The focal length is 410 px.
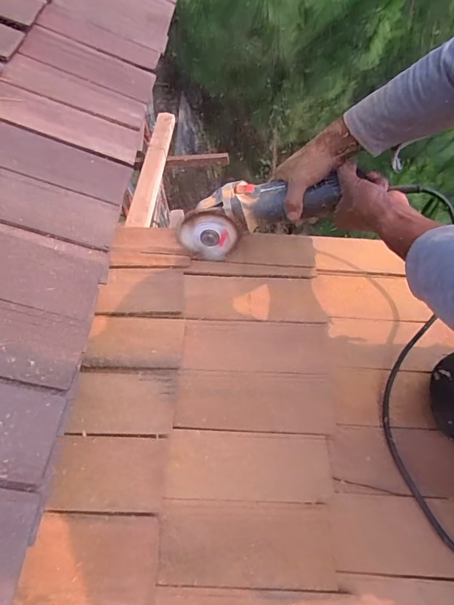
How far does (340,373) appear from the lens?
0.569 metres

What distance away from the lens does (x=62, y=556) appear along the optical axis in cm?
42.2

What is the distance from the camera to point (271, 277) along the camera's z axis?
2.130ft

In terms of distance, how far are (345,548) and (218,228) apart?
0.432 m

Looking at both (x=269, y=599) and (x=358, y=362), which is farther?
(x=358, y=362)

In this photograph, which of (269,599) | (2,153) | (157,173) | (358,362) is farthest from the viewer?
(157,173)

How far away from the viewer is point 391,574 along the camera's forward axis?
17.22 inches

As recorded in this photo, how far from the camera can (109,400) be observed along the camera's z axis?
1.690 ft

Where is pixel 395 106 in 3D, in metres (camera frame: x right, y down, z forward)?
(0.205, -0.239, 0.498)

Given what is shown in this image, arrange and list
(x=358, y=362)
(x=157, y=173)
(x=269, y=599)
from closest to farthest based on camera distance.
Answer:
1. (x=269, y=599)
2. (x=358, y=362)
3. (x=157, y=173)

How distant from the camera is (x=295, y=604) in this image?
410 millimetres

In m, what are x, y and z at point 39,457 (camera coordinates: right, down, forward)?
(-0.158, 0.131, 0.343)

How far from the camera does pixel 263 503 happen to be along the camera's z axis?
0.470 metres

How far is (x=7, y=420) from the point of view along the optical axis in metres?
0.347

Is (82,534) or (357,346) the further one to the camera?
(357,346)

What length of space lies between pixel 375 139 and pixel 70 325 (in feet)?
1.462

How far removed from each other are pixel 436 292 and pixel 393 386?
7.91 inches

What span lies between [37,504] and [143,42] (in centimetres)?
77.4

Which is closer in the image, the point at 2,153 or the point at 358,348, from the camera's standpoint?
the point at 2,153

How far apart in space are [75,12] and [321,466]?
2.744 ft

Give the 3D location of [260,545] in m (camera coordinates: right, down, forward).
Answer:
(0.037, 0.262, 0.444)

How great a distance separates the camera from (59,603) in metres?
0.401

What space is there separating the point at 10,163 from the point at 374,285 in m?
0.542
